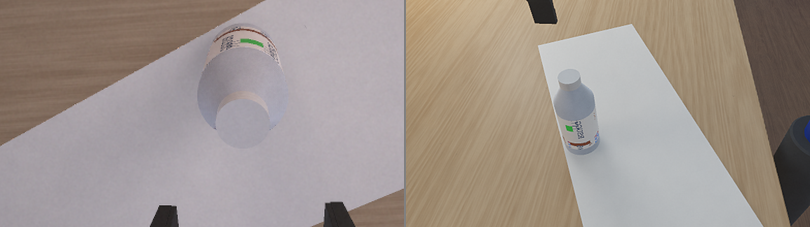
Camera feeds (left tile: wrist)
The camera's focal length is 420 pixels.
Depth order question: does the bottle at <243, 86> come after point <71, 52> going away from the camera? no
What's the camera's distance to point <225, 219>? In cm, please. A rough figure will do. 42 cm
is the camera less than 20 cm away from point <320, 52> no
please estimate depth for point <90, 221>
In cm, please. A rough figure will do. 44 cm
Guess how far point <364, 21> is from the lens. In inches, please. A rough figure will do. 13 in
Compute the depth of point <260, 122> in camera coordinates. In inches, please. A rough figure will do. 9 in
